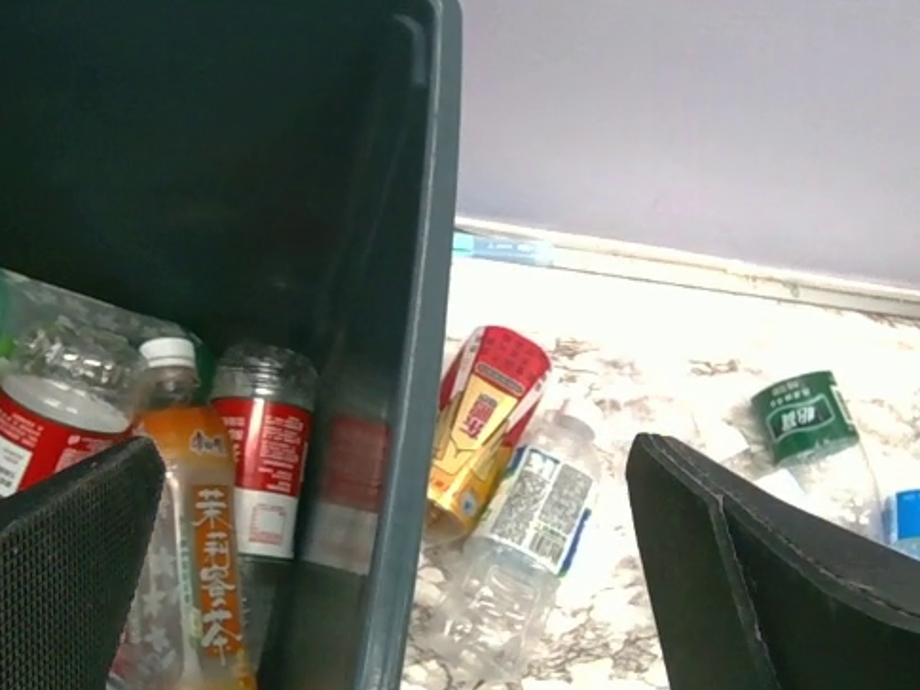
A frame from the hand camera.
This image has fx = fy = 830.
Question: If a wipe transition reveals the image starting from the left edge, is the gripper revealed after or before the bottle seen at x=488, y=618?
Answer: Before.

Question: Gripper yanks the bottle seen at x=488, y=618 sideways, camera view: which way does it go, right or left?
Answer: Left.

